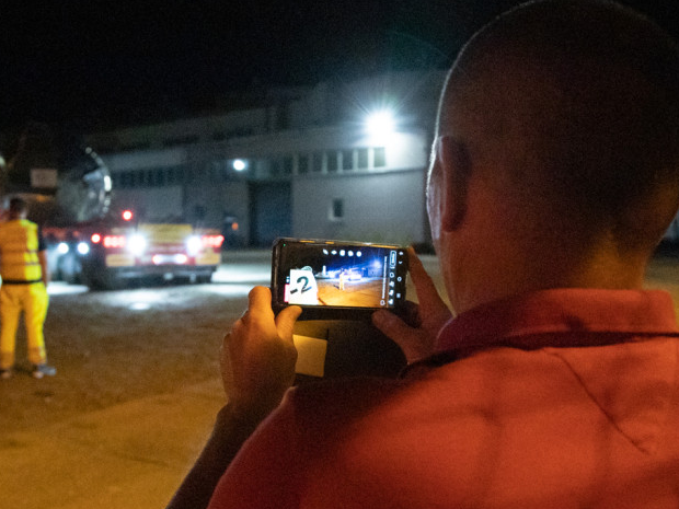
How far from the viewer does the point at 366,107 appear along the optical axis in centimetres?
3567

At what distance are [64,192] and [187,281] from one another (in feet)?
12.2

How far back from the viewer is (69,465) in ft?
16.1

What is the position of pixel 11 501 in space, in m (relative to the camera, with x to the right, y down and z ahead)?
(-2.03, 1.53, 4.31)

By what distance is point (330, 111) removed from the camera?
125 ft

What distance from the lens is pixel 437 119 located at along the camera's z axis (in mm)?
1054

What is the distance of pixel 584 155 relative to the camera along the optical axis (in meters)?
0.95

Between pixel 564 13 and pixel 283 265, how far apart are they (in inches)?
25.7

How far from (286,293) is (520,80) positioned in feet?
1.92

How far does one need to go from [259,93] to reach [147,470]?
1686 inches

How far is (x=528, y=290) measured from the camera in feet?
3.15

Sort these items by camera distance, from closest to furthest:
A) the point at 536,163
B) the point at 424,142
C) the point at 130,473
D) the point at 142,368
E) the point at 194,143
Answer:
the point at 536,163, the point at 130,473, the point at 142,368, the point at 424,142, the point at 194,143

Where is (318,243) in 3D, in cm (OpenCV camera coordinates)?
(-4, -2, 146)

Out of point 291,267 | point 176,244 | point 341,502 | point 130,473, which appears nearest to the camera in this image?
point 341,502

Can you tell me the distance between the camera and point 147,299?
14239 millimetres

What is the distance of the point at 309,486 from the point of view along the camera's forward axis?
2.61ft

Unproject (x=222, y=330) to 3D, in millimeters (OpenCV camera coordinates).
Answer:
(-1734, 1120, 10623)

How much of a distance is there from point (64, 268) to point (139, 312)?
17.3 feet

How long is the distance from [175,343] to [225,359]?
876cm

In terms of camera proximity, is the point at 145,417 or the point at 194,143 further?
the point at 194,143

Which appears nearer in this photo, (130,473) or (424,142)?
(130,473)

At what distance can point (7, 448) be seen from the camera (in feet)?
17.2

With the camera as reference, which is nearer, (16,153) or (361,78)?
(16,153)
